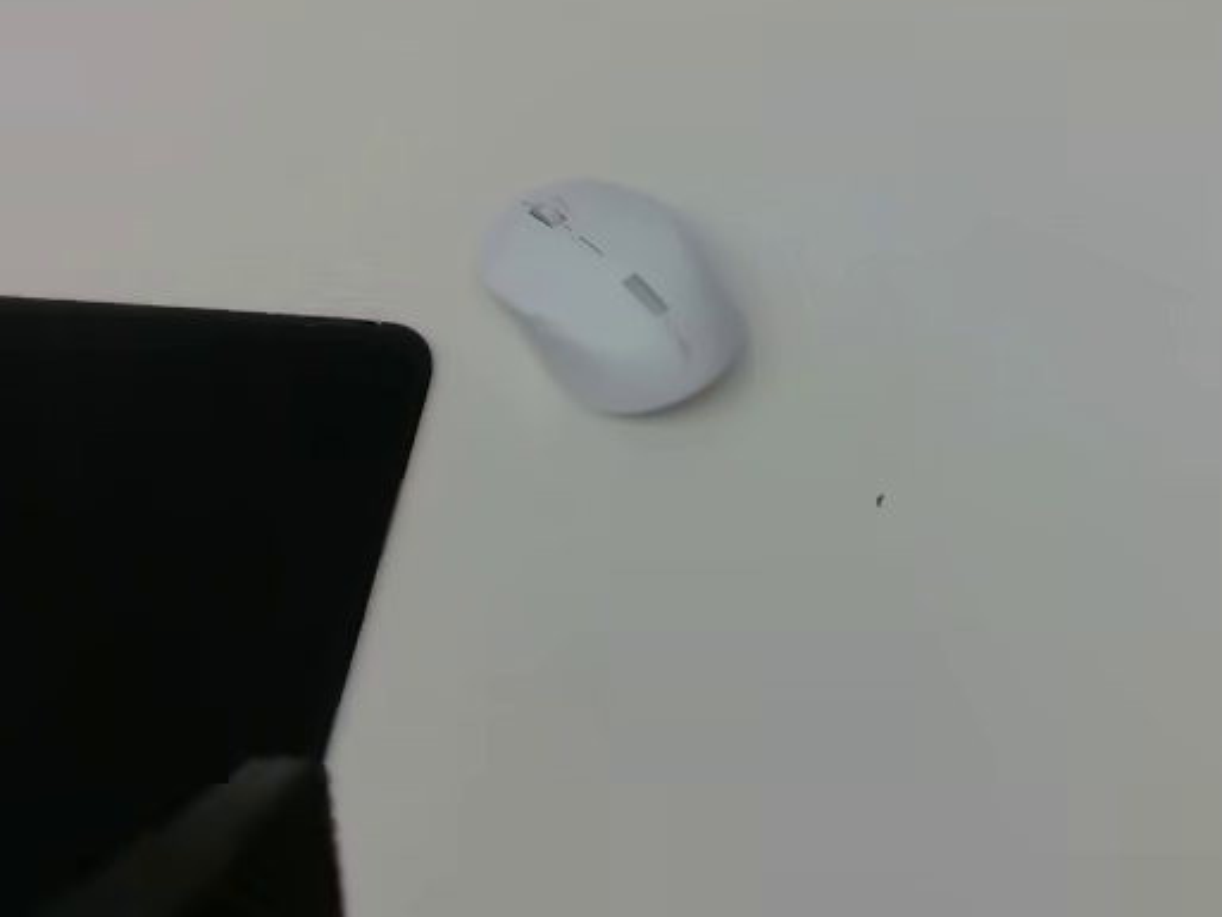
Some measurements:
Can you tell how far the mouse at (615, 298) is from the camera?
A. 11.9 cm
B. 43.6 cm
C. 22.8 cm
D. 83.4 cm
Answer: B. 43.6 cm
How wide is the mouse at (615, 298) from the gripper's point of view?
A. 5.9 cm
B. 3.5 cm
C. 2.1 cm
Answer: A. 5.9 cm
